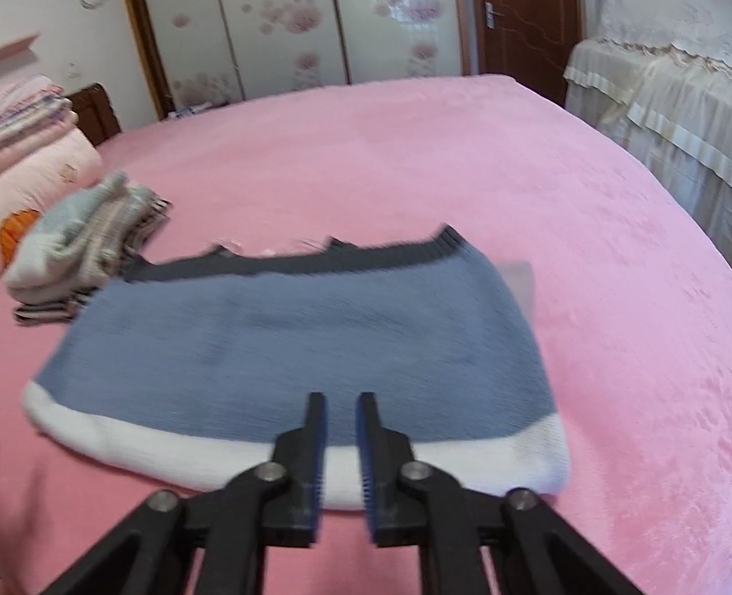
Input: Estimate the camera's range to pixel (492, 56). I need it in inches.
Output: 83 in
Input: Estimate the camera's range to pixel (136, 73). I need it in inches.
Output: 64 in
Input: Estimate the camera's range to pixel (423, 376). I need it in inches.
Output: 9 in
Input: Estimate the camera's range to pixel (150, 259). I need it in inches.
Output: 17 in
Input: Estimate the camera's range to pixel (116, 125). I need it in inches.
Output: 56 in
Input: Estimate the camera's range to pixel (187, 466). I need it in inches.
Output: 8 in
